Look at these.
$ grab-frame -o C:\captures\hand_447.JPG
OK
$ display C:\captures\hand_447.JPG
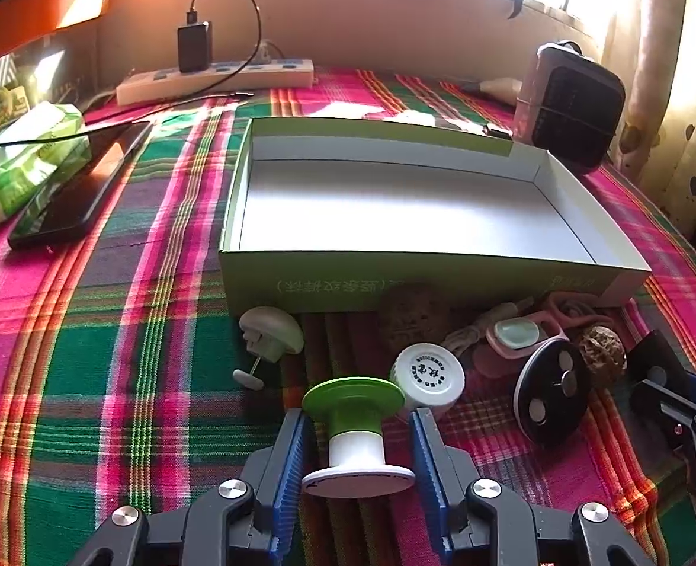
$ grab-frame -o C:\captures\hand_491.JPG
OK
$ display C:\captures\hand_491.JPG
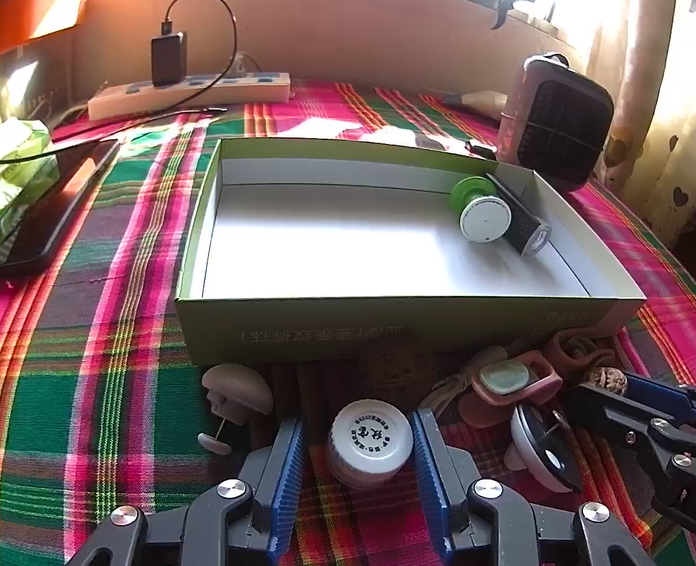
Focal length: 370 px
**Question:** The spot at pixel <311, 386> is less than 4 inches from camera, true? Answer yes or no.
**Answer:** No.

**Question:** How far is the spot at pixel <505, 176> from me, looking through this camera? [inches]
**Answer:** From where the picture was taken, the spot at pixel <505, 176> is about 10.2 inches away.

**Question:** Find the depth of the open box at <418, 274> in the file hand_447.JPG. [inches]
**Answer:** Relative to the camera, the open box at <418, 274> in the file hand_447.JPG sits at a depth of 5.8 inches.

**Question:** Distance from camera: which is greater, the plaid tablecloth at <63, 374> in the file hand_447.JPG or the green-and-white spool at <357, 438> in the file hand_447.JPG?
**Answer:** Between the green-and-white spool at <357, 438> in the file hand_447.JPG and the plaid tablecloth at <63, 374> in the file hand_447.JPG, the one that lies farther from the camera is the plaid tablecloth.

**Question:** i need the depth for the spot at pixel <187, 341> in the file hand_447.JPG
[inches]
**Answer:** The range from the camera to the spot at pixel <187, 341> in the file hand_447.JPG is 5.6 inches.

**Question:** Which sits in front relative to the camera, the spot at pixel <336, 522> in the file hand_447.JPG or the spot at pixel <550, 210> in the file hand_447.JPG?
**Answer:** Between the spot at pixel <550, 210> in the file hand_447.JPG and the spot at pixel <336, 522> in the file hand_447.JPG, the nearer to the camera turns out to be the spot at pixel <336, 522> in the file hand_447.JPG.

